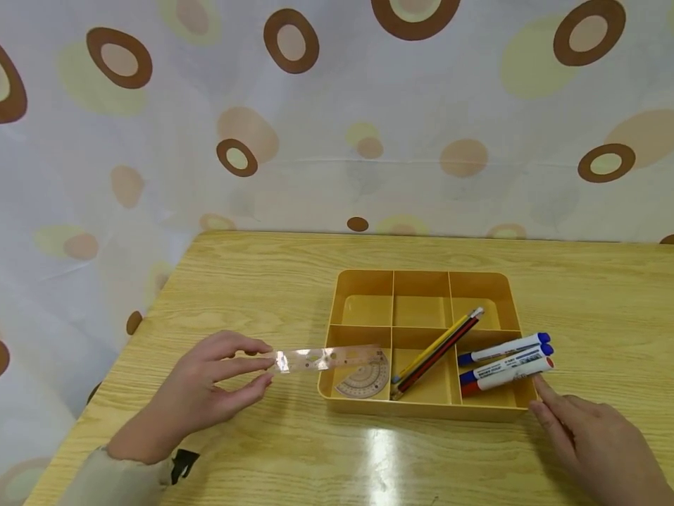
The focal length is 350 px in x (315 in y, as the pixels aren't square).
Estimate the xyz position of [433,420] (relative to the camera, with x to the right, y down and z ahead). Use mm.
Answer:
(127, 244, 447)

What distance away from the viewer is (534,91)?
0.445m

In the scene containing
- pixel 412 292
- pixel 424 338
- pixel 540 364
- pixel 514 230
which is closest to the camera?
pixel 540 364

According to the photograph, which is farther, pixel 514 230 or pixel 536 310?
pixel 514 230

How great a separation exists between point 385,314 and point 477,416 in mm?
206

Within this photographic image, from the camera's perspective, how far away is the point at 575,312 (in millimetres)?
515

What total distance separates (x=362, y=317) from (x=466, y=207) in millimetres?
290

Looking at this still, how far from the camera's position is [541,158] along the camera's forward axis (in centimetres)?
51.7

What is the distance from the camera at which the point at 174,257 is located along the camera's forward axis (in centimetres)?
71.2

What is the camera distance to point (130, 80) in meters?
0.480

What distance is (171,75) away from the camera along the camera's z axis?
19.48 inches

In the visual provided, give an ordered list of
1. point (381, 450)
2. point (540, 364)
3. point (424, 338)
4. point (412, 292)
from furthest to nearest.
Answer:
point (412, 292) > point (424, 338) > point (381, 450) > point (540, 364)

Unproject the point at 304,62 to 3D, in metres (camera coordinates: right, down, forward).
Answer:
(-0.041, -0.272, 0.456)

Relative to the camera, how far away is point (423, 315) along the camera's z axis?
1.793ft

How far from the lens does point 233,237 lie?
2.477 feet

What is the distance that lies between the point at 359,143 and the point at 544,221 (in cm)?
37.1

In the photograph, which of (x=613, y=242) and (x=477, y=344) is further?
(x=613, y=242)

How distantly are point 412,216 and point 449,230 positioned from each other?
8.3 centimetres

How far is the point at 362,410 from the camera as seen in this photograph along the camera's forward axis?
18.48 inches

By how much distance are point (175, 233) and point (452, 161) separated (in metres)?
0.526

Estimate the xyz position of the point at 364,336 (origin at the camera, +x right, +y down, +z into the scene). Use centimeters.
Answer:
(4.3, 14.5, 54.3)

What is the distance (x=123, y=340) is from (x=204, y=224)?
279 mm

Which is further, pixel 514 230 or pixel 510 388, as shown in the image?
pixel 514 230
